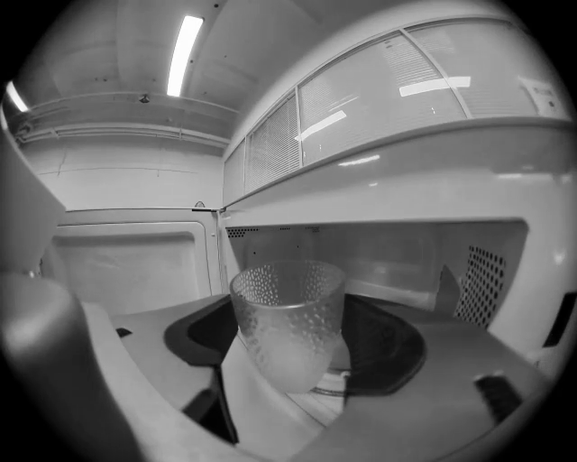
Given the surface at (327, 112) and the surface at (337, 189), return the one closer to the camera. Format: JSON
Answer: {"value": "surface at (337, 189)"}
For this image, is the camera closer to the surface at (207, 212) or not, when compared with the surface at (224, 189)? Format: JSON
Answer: {"value": true}
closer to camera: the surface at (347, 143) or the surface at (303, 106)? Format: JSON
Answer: {"value": "surface at (347, 143)"}
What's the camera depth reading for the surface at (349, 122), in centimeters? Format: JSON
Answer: {"value_cm": 69.0}
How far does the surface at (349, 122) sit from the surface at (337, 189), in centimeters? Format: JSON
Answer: {"value_cm": 97.7}
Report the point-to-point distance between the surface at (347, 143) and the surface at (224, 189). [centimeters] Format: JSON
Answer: {"value_cm": 248.1}
